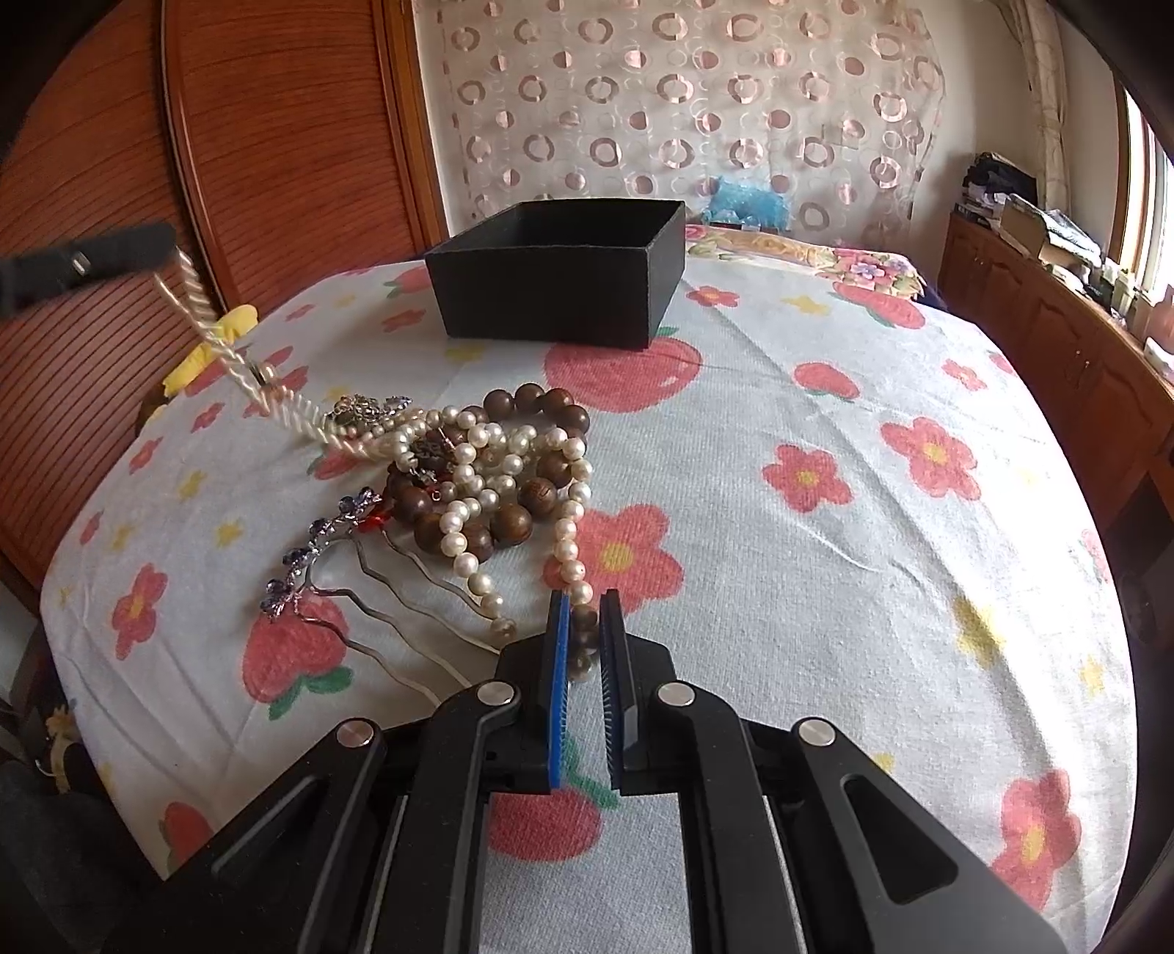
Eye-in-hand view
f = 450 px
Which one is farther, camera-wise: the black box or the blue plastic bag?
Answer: The blue plastic bag
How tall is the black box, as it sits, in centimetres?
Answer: 5.7 cm
